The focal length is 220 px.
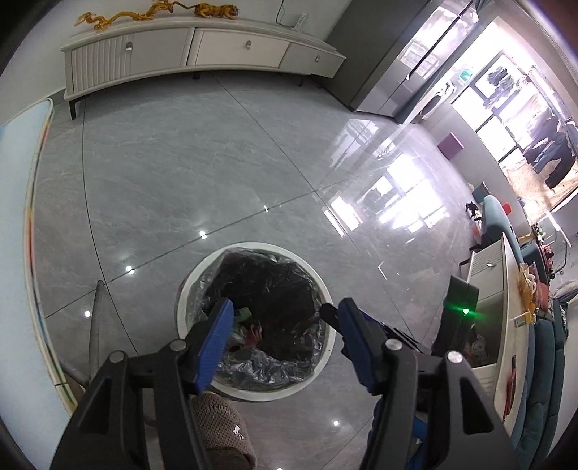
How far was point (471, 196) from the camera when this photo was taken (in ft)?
8.215

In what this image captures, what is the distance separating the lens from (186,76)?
93.7 centimetres

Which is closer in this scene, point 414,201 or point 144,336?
point 144,336

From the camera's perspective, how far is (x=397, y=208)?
1133mm

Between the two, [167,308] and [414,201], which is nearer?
[167,308]

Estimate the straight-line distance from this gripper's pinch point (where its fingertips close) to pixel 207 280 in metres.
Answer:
0.203

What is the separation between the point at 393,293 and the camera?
0.831 meters

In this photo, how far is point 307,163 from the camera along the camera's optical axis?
95.5 centimetres

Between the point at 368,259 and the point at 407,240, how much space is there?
1.201 ft

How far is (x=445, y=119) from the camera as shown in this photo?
253.9 cm

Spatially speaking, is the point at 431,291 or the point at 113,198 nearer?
the point at 113,198

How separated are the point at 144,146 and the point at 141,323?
0.623m

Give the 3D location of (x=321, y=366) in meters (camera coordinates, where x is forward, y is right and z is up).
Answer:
(0.309, 0.056, -0.193)

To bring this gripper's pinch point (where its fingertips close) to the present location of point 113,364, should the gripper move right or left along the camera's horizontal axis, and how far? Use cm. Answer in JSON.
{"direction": "left", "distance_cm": 6.5}

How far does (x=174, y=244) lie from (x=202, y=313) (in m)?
0.360

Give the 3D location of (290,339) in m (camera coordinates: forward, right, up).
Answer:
(0.368, 0.007, -0.170)

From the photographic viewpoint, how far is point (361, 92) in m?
1.355

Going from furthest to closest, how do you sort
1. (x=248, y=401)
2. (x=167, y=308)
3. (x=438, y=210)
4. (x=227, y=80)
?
(x=438, y=210) > (x=227, y=80) > (x=167, y=308) > (x=248, y=401)

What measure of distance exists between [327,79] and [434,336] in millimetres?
1971

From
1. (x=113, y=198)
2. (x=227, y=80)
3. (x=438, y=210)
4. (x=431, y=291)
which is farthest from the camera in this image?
(x=438, y=210)

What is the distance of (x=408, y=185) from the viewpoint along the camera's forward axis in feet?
4.414

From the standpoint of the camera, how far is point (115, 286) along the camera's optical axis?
0.445m

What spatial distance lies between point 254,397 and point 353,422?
1.739 ft

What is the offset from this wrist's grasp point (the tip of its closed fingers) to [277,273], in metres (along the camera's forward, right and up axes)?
(0.254, -0.015, -0.017)

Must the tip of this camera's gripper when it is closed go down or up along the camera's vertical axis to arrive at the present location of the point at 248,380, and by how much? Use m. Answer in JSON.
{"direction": "down", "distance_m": 0.147}

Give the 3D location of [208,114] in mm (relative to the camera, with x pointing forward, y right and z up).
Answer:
(854, -360, 599)

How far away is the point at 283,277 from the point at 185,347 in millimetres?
315
